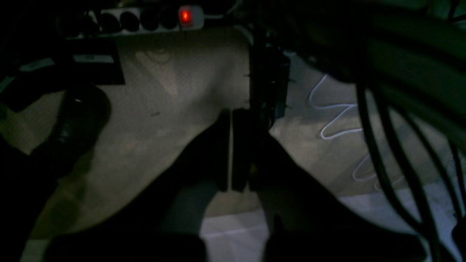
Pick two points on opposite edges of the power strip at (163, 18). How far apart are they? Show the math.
Physical size ~ 25.9 cm
Opposite edges: (90, 24), (204, 15)
Size in the image = sqrt((204 - 90)**2 + (24 - 15)**2) = 114 px
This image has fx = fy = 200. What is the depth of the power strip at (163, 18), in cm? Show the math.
Depth = focal length * physical size / size in the image = 200 * 25.9 / 114 = 45.4 cm
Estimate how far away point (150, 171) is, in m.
0.841
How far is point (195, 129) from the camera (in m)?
0.746
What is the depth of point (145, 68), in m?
0.601
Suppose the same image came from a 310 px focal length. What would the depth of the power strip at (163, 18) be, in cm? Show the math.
Depth = focal length * physical size / size in the image = 310 * 25.9 / 114 = 70.4 cm
